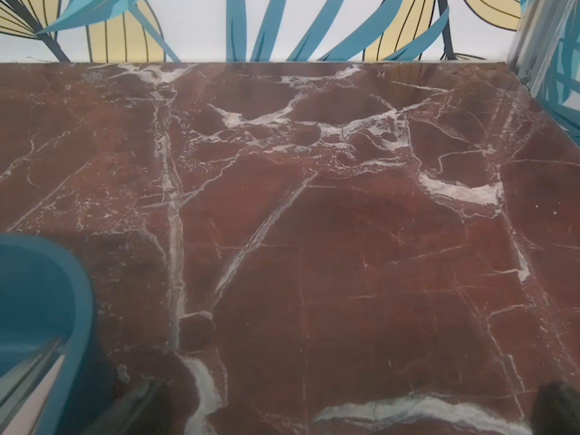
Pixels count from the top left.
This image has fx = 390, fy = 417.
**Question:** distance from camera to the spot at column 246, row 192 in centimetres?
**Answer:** 28.5

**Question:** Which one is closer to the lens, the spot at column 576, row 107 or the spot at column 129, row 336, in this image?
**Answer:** spot at column 129, row 336

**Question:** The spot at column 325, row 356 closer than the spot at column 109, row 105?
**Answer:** yep

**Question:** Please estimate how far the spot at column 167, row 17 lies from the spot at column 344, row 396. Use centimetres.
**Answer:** 38.5

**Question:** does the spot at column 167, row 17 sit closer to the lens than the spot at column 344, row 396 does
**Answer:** nope

